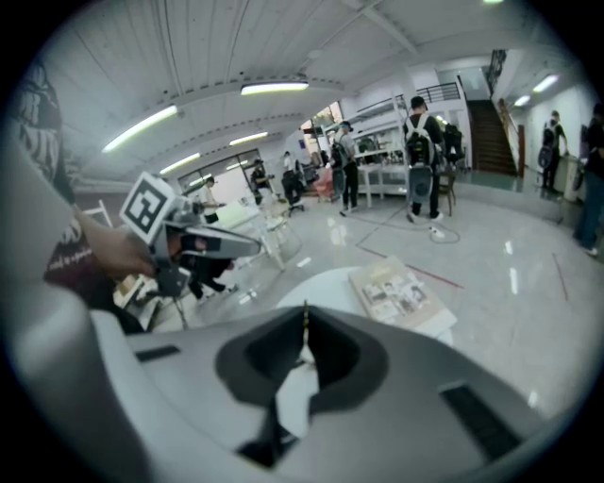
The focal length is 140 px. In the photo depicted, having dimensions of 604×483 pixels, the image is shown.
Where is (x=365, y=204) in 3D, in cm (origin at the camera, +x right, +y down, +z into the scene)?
(125.2, -70.4, 283.1)

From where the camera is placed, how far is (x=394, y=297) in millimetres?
307

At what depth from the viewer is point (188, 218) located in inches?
6.42

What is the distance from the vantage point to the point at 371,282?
0.373m

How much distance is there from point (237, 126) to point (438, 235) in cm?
509.5

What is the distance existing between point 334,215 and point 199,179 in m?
5.023

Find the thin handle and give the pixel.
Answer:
[304,321]

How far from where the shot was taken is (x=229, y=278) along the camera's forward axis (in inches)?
77.45

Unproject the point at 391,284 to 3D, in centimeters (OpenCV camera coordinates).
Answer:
(23.1, 13.0, 34.3)

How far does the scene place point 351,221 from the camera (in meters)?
2.351

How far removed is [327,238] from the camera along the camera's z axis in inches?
83.44

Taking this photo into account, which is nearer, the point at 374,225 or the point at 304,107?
the point at 374,225

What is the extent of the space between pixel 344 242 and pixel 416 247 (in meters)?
0.881

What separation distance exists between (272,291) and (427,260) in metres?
1.657

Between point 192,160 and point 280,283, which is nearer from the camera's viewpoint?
point 280,283

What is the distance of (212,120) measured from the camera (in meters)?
2.373

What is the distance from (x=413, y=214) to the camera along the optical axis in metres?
1.831

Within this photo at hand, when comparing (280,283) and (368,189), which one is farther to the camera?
(368,189)
